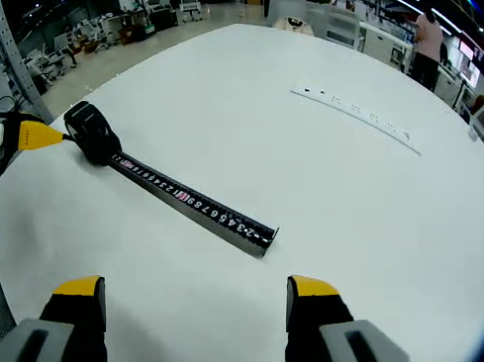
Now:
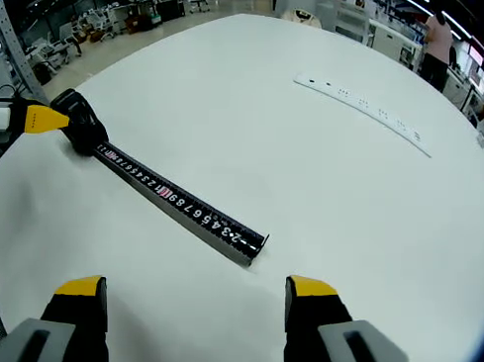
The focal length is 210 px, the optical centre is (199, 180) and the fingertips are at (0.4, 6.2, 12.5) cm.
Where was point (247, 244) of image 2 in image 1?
[260, 237]
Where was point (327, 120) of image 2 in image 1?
[322, 126]
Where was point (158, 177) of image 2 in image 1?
[175, 183]
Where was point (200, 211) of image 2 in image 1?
[216, 211]
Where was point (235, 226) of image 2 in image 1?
[248, 223]
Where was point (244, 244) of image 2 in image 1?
[258, 238]
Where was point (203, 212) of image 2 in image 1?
[219, 212]
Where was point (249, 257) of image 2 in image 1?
[263, 248]
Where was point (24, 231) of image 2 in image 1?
[38, 240]
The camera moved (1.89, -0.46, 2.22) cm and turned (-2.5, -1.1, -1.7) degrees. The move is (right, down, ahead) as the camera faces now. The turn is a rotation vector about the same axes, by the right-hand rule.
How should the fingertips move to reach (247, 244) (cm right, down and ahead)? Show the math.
In image 1: (260, 237)
Lens distortion: too large to triangulate
Depth ≈ 15.5 cm
Right of the camera ≈ 3.7 cm
Down from the camera ≈ 5.0 cm
From the fingertips = (right, down, depth) - fingertips = (3.7, 5.0, 15.5) - (0.4, 6.2, 12.5) = (3.3, -1.2, 3.0) cm
Is that point where the fingertips would close? no
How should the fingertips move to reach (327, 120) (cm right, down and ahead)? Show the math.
In image 1: (322, 126)
Lens distortion: too large to triangulate
Depth ≈ 24.8 cm
Right of the camera ≈ 18.1 cm
Down from the camera ≈ -8.5 cm
From the fingertips = (right, down, depth) - fingertips = (18.1, -8.5, 24.8) - (0.4, 6.2, 12.5) = (17.7, -14.7, 12.3) cm
Is that point where the fingertips would close? no
